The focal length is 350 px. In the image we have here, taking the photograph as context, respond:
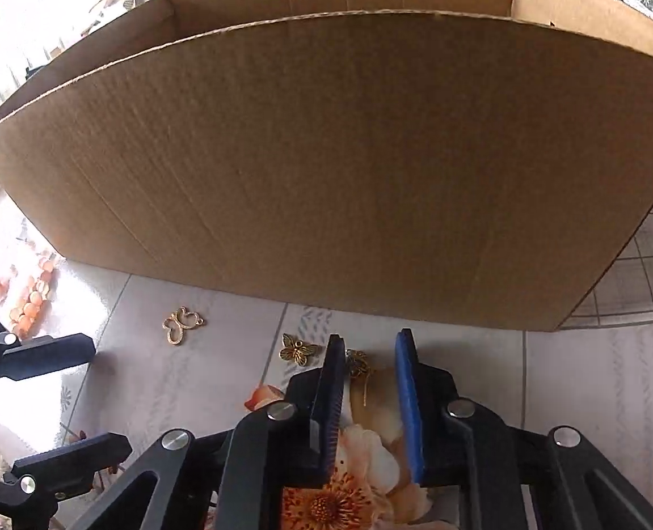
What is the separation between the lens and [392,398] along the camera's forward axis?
4.71 inches

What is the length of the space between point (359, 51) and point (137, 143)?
2.58 inches

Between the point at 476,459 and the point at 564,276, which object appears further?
the point at 564,276

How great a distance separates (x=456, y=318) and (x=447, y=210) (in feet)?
0.20

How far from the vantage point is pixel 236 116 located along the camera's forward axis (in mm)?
68

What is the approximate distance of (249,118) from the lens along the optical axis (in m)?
0.07

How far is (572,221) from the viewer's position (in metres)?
0.07

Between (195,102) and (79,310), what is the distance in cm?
17.3

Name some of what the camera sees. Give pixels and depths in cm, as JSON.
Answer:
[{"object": "small gold charm", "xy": [358, 363], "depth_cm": 12.9}]

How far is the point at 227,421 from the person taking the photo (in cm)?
12.5

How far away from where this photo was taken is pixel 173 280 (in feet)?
0.54

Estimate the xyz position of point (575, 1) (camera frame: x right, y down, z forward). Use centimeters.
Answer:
(9.0, -10.1, 7.7)

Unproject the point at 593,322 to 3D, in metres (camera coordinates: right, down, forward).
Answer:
(0.110, 0.025, 0.113)

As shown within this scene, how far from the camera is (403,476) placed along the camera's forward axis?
102 mm

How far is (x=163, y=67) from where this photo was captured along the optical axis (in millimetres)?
59

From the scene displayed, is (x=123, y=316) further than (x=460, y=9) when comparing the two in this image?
No

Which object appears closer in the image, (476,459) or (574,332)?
(476,459)

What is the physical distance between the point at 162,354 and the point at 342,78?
14.2 centimetres
